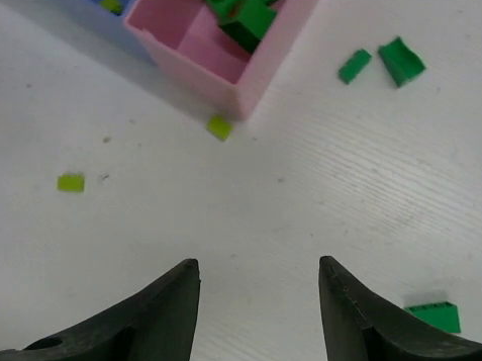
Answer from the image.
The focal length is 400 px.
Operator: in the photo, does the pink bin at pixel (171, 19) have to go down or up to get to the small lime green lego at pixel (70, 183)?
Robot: down
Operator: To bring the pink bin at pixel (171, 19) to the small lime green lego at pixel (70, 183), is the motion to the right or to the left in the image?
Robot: left
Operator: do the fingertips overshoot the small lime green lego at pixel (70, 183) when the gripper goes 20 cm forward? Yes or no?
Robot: yes
